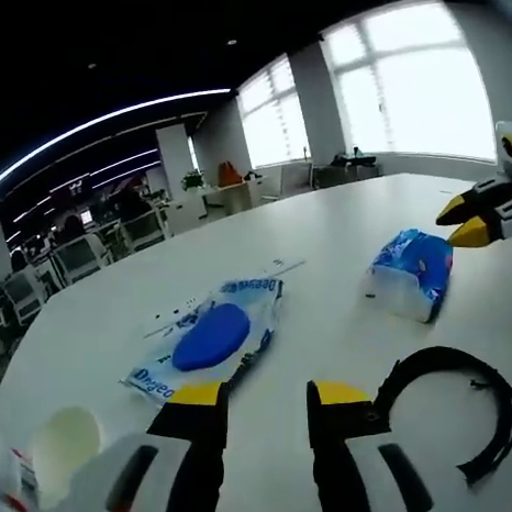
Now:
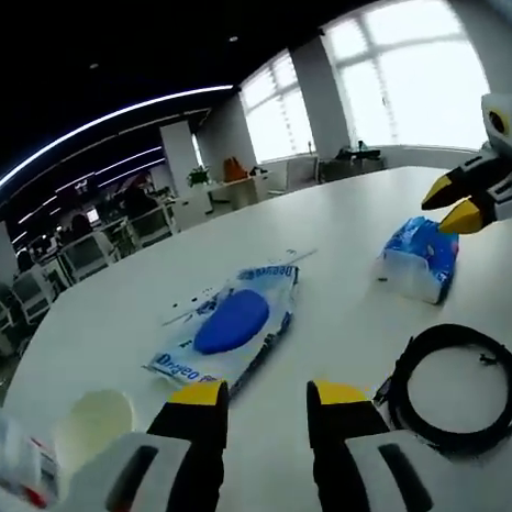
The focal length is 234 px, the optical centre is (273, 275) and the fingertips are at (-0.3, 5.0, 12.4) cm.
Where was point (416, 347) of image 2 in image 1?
[403, 372]
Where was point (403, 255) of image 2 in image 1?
[393, 271]
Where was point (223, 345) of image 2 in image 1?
[201, 362]
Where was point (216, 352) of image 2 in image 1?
[195, 368]
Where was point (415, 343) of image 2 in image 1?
[402, 367]
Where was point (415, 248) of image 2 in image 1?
[406, 264]
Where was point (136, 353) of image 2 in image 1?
[116, 365]
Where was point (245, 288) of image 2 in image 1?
[227, 301]
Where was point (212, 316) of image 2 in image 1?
[192, 330]
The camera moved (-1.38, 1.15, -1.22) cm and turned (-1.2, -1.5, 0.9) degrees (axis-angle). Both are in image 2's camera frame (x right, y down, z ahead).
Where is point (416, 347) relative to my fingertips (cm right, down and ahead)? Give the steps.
Match in image 1: (403, 372)
Lens distortion: too large to triangulate
Depth ≈ 17.3 cm
Right of the camera ≈ 12.8 cm
Down from the camera ≈ 6.5 cm
Offset = (right, down, depth) − fingertips = (12.8, 6.5, 17.3) − (-0.3, 5.0, 12.4) = (13.1, 1.5, 4.9) cm
Would closing now pinch that exact spot? no
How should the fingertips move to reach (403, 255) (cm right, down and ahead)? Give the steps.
Match in image 1: (393, 271)
Lens distortion: too large to triangulate
Depth ≈ 24.2 cm
Right of the camera ≈ 15.2 cm
Down from the camera ≈ -2.3 cm
Offset = (right, down, depth) − fingertips = (15.2, -2.3, 24.2) − (-0.3, 5.0, 12.4) = (15.5, -7.3, 11.8) cm
Would closing now pinch that exact spot? no
